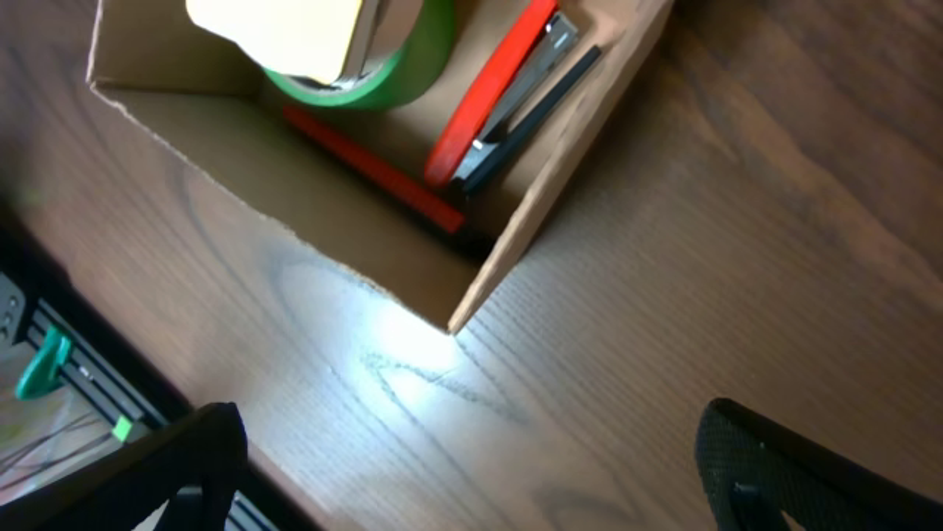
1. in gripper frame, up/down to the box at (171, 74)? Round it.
up by 6 cm
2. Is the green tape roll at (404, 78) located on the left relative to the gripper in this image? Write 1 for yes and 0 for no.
1
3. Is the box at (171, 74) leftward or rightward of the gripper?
left
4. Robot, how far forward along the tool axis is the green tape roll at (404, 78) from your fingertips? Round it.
~17 cm
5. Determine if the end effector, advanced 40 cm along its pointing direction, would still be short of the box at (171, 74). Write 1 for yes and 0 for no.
0
